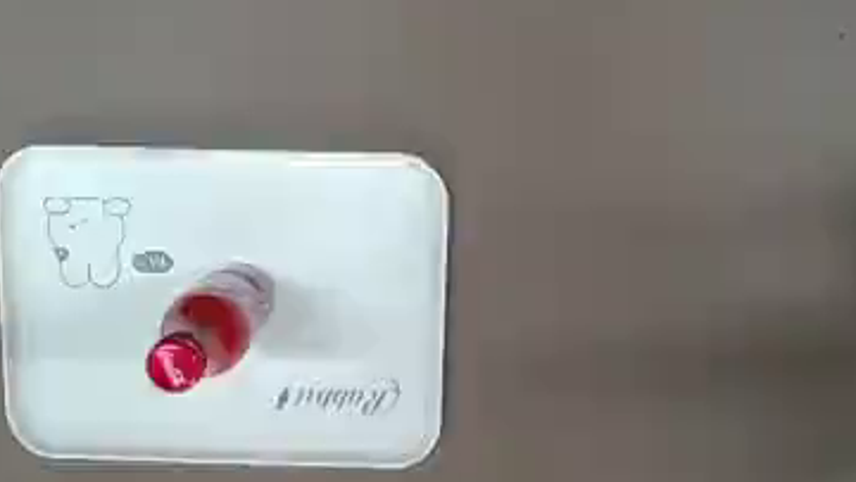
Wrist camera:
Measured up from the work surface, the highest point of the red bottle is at 18.2 centimetres.
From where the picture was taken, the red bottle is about 50.0 centimetres away.
